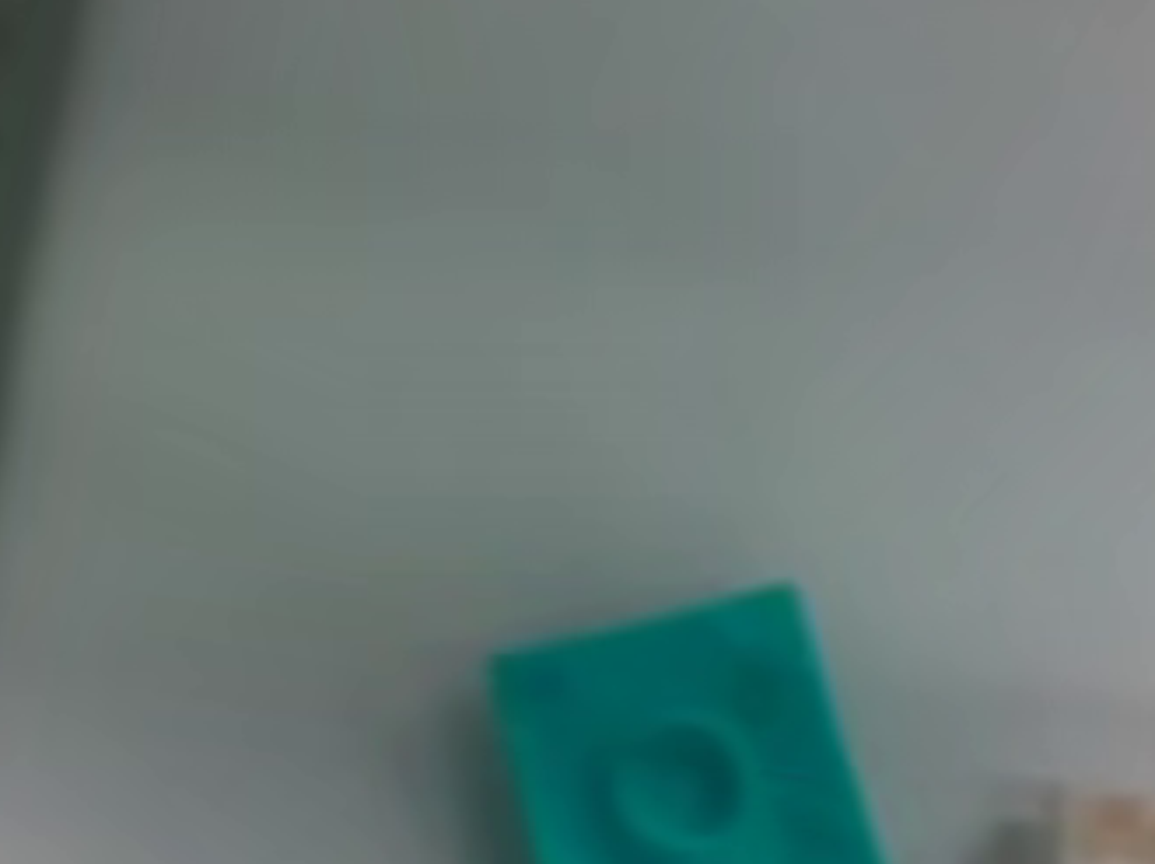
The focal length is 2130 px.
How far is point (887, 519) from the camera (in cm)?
21.6
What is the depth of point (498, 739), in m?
0.214
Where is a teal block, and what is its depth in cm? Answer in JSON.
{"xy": [698, 820], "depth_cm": 20.4}
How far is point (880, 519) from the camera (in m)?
0.216
